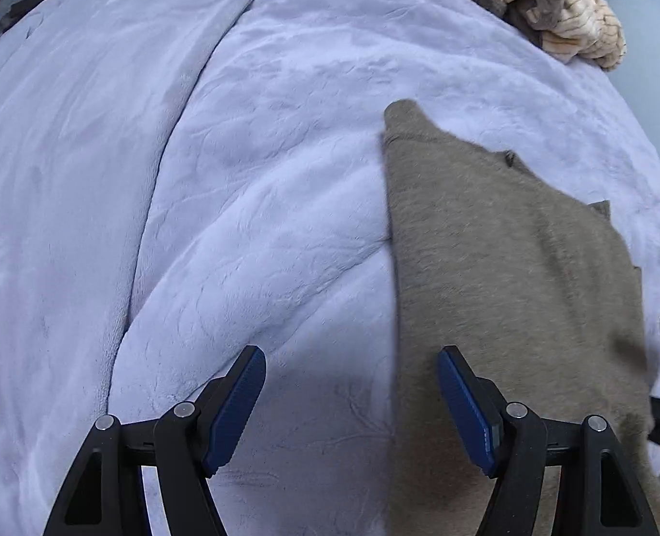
Q1. What's the camera's distance to the spot at pixel (287, 485)? A rough figure will do.
A1. 0.12 m

Q2. What's the camera's distance to the spot at pixel (567, 401)? A rough figure will do.
A2. 0.12 m

Q3. What's the camera's distance to the spot at pixel (335, 252)? A rough figure will do.
A3. 0.16 m

Q4. What's the camera's distance to the spot at pixel (595, 328)? A rough figure will do.
A4. 0.14 m

Q5. What's the camera's distance to the spot at pixel (598, 191)? A rough figure will do.
A5. 0.18 m

